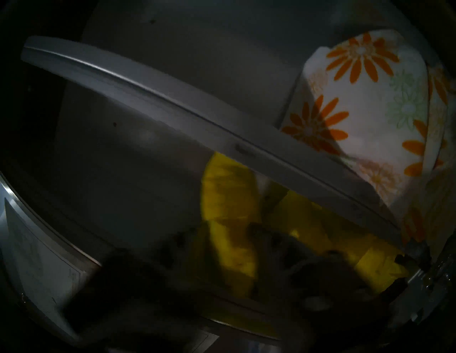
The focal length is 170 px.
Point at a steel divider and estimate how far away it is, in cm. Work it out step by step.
Position in the image: (172, 103)
Opposite edges: (210, 149), (231, 106)
Apparent span = √((231 - 210)² + (149 - 106)²) = 48 px
Real span ≈ 2.5 cm
Depth = focal length · real span / apparent span = 170 · 2.5 / 48 = 8.9 cm
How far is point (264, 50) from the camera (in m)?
0.144
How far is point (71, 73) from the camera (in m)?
0.085
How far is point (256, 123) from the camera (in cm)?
8.8
